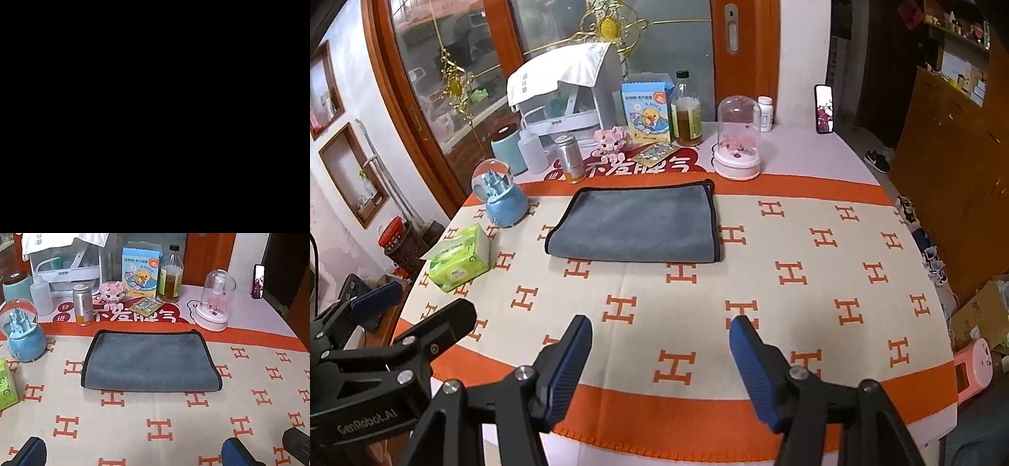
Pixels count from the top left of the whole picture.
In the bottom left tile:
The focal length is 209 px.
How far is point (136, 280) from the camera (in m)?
0.64
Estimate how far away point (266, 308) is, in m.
0.72
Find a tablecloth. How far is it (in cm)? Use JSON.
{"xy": [160, 432], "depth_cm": 36.9}
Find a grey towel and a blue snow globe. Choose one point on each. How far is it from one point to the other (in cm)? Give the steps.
Grey towel: at (150, 364), depth ≈ 45.9 cm
Blue snow globe: at (24, 333), depth ≈ 42.5 cm
Offset across the image ≈ 29.5 cm
Depth offset = 45.9 − 42.5 = 3.4 cm
Total distance = √(offset across the image² + depth offset²) = √(29.5² + 3.4²) = 29.7 cm
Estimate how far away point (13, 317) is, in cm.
39.9
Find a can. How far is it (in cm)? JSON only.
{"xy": [82, 304], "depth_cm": 51.6}
